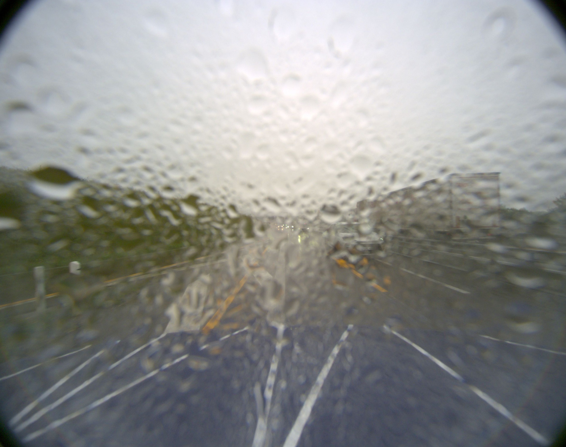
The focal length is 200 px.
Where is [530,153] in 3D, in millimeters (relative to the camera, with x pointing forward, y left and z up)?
(8721, -10795, 3166)

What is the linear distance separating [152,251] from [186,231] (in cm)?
1001

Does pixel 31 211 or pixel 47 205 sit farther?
pixel 47 205

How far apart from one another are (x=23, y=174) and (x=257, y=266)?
2172 cm

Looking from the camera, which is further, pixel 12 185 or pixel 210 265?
pixel 12 185

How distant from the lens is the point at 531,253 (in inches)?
362

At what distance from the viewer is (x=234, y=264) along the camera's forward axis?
860cm

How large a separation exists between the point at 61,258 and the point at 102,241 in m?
3.12

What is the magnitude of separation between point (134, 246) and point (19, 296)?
38.1 ft

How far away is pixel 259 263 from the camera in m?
8.65

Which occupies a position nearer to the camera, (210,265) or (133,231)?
(210,265)

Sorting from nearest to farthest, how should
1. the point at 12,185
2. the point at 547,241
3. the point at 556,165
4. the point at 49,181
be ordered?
1. the point at 556,165
2. the point at 547,241
3. the point at 12,185
4. the point at 49,181

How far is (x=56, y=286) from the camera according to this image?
20.1ft

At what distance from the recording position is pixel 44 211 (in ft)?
45.0

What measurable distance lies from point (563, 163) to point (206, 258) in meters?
16.5

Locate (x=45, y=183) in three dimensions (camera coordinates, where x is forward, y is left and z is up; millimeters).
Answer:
(16104, 19332, 3445)

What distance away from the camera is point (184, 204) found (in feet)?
106

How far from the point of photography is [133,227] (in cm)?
1774

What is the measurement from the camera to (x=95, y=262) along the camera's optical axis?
10460 millimetres

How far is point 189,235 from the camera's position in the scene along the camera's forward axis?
22691 millimetres

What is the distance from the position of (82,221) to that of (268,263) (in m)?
16.0

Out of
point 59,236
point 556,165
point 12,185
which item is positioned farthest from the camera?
point 12,185

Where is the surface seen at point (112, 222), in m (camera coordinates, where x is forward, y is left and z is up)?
(16.56, 14.28, 0.28)
